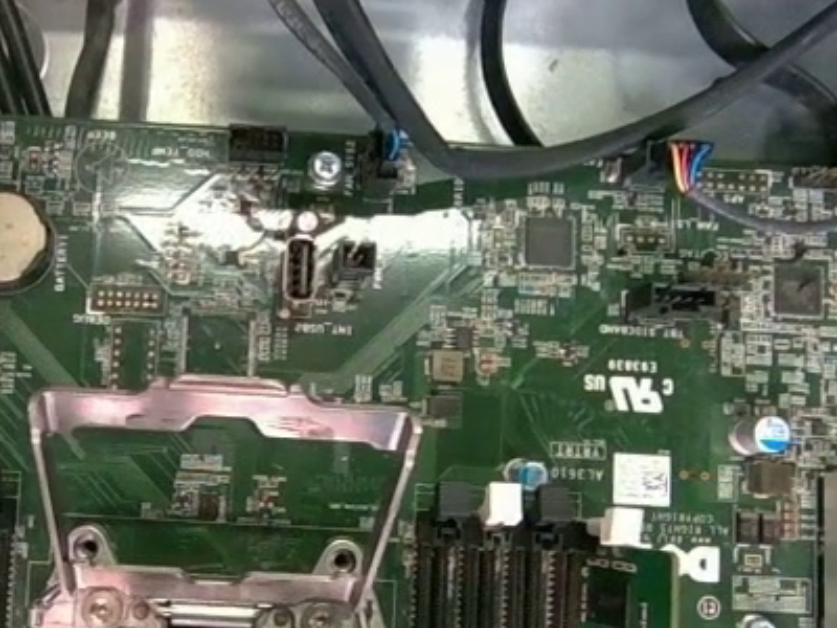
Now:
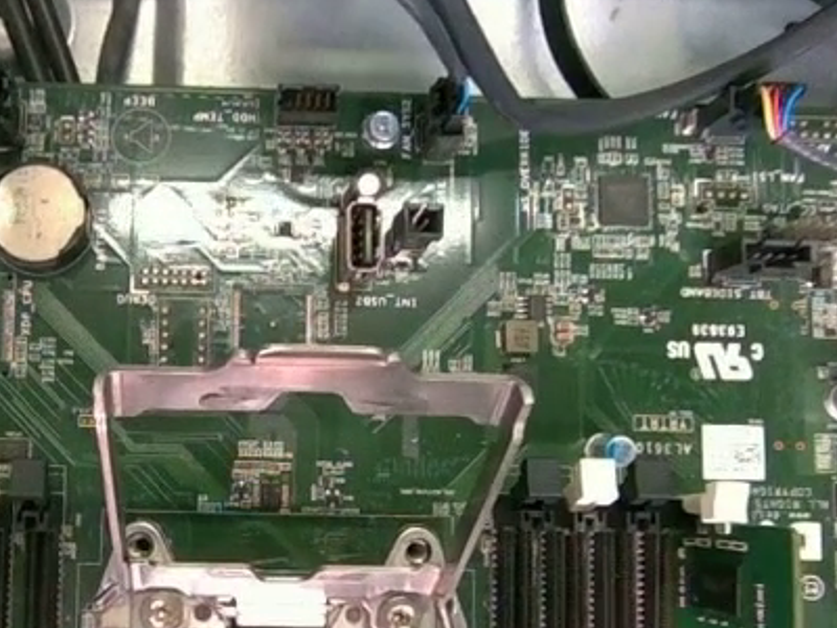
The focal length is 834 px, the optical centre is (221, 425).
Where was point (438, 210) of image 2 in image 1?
[371, 247]
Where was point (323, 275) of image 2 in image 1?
[266, 302]
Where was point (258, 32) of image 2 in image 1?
[219, 71]
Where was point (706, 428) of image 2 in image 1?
[617, 456]
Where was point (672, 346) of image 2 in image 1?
[589, 379]
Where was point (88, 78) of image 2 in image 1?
[58, 109]
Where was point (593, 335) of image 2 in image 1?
[515, 367]
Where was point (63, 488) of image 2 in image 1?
[17, 492]
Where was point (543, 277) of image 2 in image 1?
[470, 311]
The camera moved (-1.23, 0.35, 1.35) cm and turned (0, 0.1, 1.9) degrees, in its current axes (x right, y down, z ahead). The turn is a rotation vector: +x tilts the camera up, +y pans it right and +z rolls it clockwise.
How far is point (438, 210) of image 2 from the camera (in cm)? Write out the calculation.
Match in image 1: (371, 247)
Lens distortion: small
With the camera's turn undone = (371, 247) rotated by (0, -0.1, -1.9) degrees = (364, 242)
Shift in x = 364 - 438 = -74 px
Pixels from centre = 364 - 221 = 143 px
Depth = (focal length * move right - pixels from centre * move ahead) / shift = (834 * (-1.23) - 143 * 1.35) / (-74) = (-1025.82 - 193.05) / (-74) = -1218.87 / (-74) = 16.5 cm
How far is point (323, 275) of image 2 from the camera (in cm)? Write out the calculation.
Match in image 1: (266, 302)
Lens distortion: small
With the camera's turn undone = (266, 302) rotated by (0, -0.1, -1.9) degrees = (260, 301)
Shift in x = 260 - 323 = -63 px
Pixels from centre = 260 - 221 = 39 px
Depth = (focal length * move right - pixels from centre * move ahead) / shift = (834 * (-1.23) - 39 * 1.35) / (-63) = (-1025.82 - 52.65) / (-63) = -1078.47 / (-63) = 17.1 cm
